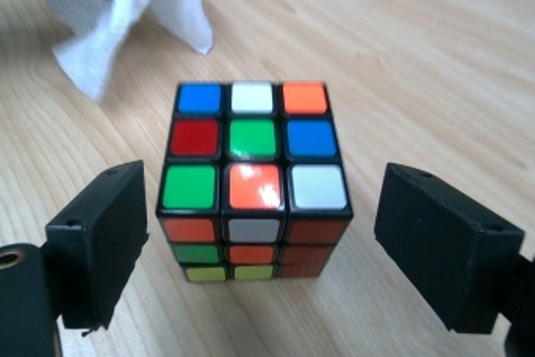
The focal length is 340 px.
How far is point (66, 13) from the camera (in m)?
0.195
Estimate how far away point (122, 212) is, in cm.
8.0
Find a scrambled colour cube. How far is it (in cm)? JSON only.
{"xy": [252, 169], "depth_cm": 10.4}
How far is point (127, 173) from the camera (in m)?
0.087
